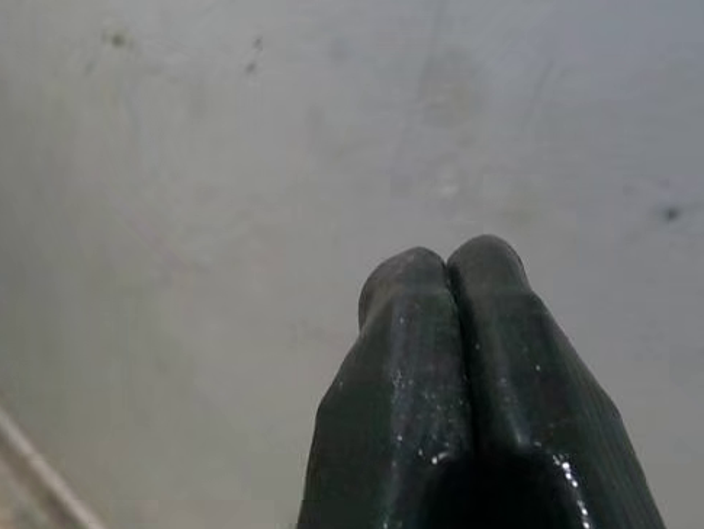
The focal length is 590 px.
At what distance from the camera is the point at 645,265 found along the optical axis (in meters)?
0.370

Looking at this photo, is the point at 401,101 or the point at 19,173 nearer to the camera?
the point at 401,101

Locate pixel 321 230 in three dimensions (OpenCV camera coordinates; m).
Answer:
(-0.027, -0.032, 0.544)

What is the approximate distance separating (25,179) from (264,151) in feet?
1.781

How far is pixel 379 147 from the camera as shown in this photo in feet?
1.594

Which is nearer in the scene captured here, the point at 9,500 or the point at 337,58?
the point at 337,58

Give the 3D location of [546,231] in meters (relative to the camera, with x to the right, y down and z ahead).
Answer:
(0.138, -0.023, 0.408)

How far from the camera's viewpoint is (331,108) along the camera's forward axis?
1.668 ft

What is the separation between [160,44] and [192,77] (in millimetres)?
66

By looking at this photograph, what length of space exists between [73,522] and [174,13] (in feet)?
2.719

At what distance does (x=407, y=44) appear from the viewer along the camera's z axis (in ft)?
1.476

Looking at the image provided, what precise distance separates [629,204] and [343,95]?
0.251 metres

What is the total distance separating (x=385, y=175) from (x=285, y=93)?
0.133 meters

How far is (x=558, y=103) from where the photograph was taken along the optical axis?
1.267ft

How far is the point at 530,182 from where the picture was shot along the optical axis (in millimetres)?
409

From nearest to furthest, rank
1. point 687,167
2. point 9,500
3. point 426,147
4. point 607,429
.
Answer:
point 607,429 < point 687,167 < point 426,147 < point 9,500

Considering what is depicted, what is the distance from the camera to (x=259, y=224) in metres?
0.597

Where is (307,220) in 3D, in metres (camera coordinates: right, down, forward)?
(-0.041, -0.042, 0.554)

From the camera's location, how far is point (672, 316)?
365 mm

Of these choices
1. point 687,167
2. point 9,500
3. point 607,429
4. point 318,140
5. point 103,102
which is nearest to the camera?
point 607,429

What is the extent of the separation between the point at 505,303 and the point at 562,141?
1.155ft

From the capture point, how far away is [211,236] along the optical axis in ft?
2.131
